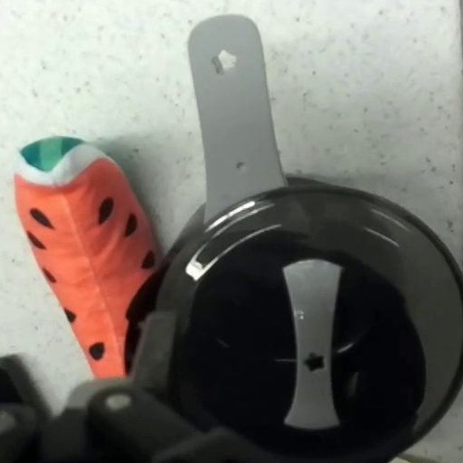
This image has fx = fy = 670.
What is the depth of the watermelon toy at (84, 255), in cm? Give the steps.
Actual span ≈ 4.9 cm
Edge pixels: (44, 277), (150, 222)
Span in the image = √((150 - 44)² + (277 - 222)²) = 119 px
Depth = focal length · actual span / span in the image = 670 · 4.9 / 119 = 27.6 cm
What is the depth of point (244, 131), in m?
0.212
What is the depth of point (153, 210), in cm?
30.8
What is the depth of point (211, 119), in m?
0.212
